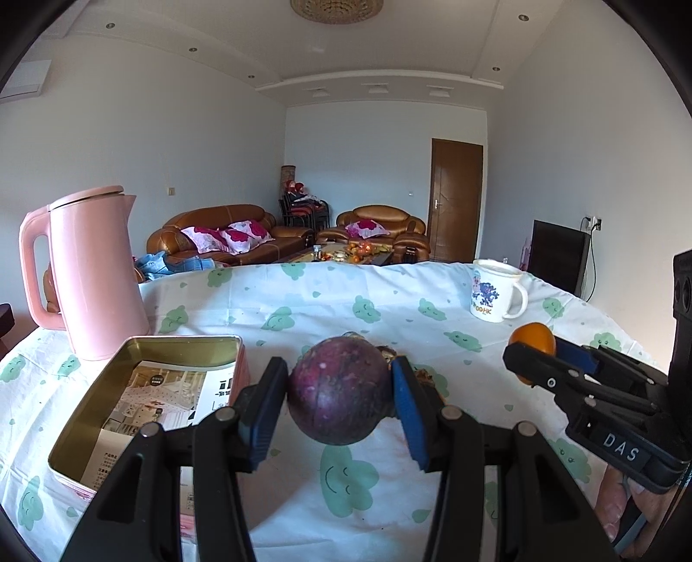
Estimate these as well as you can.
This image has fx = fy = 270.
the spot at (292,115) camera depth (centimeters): 402.6
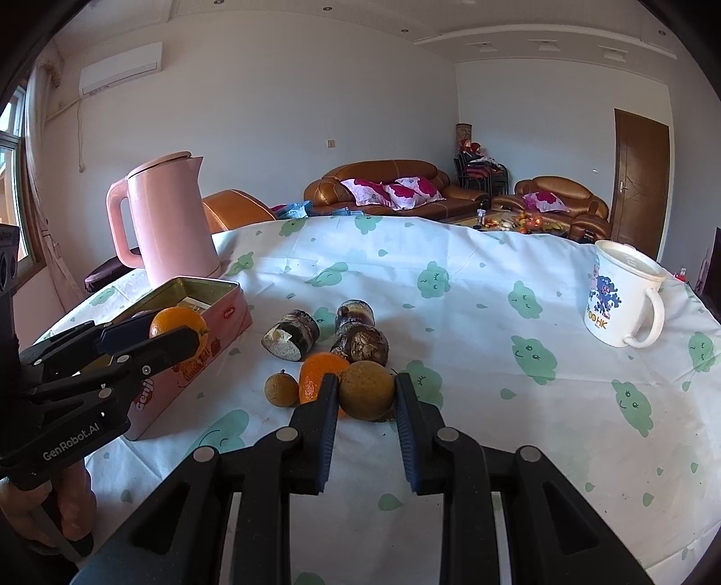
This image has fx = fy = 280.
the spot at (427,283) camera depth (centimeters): 35.4
